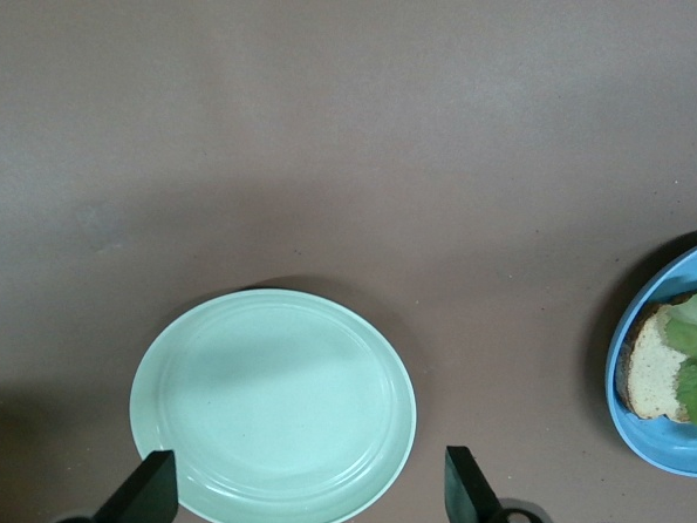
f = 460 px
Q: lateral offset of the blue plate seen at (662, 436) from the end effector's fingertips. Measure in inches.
Approximately 10.3 inches right.
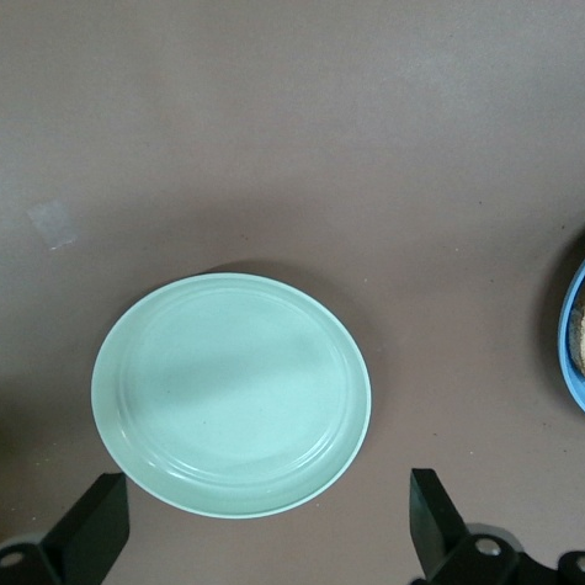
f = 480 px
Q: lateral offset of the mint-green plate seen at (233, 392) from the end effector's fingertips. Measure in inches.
Approximately 1.7 inches left.
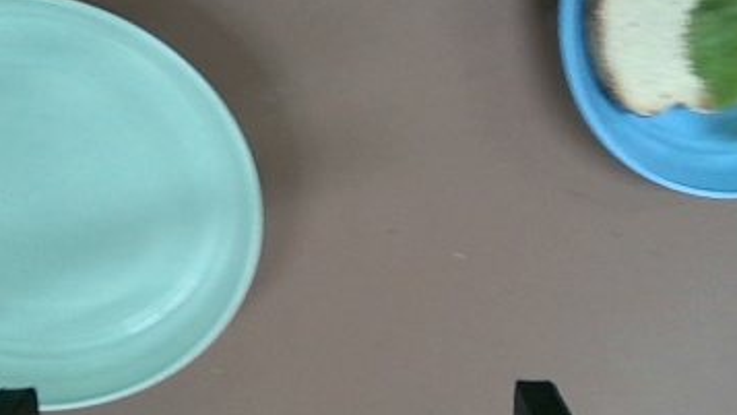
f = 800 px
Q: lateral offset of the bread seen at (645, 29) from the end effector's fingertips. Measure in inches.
Approximately 5.7 inches right.
